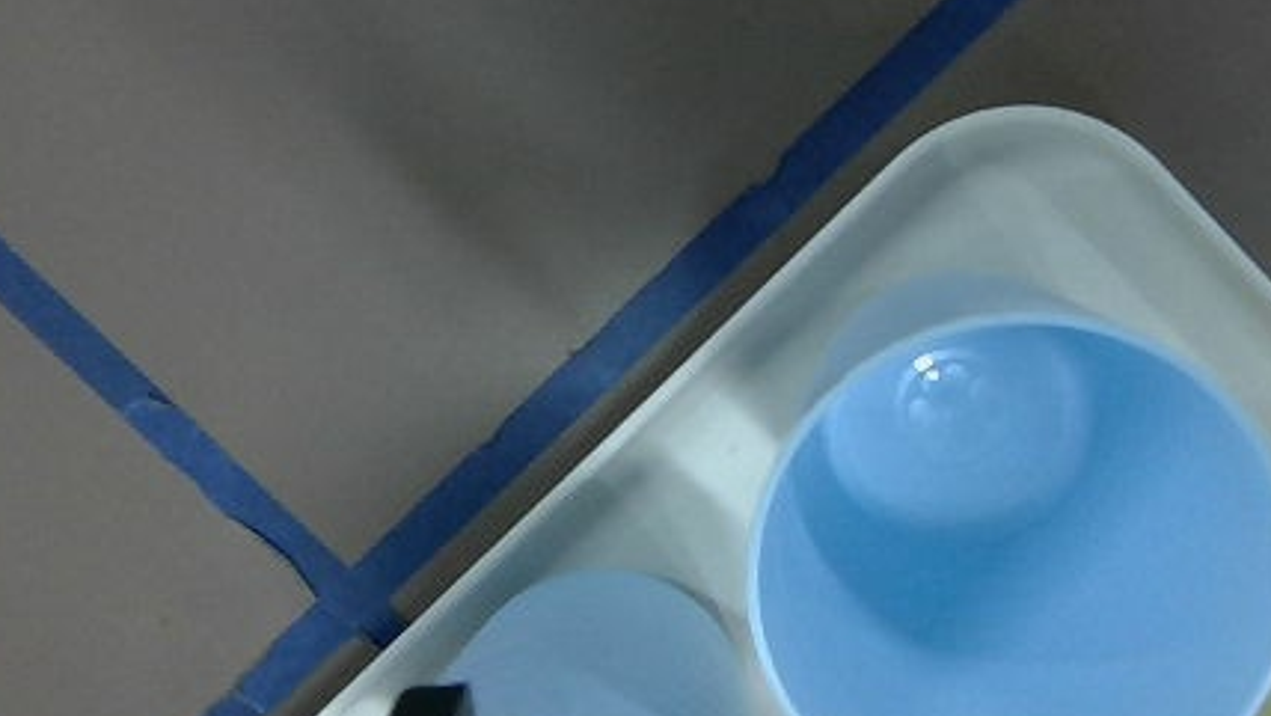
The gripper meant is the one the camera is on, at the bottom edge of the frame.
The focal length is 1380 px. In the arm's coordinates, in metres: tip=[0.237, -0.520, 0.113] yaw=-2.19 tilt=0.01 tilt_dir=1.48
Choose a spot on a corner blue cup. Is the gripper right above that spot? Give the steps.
Corner blue cup: pixel (1026, 586)
Where the gripper would land: (848, 456)
Error right in the picture ≈ 0.031 m
Error up in the picture ≈ -0.020 m
Picture right, in the arm's axes = (cos(yaw), sin(yaw)) = (cos(-2.19), sin(-2.19)) = (-0.580, -0.814)
Picture up, in the arm's axes = (-sin(yaw), cos(yaw)) = (0.814, -0.580)
Move = error right × picture right + error up × picture up = 0.031 × (-0.580, -0.814) + (-0.020) × (0.814, -0.580) = (-0.034, -0.014) m
New position = tip + move = (0.237, -0.520) + (-0.034, -0.014) = (0.203, -0.534) m
Distance to move = √((-0.034)² + (-0.014)²) = 0.037 m
Lined up (within 0.02 m)? 0.037 ≥ 0.02, so no
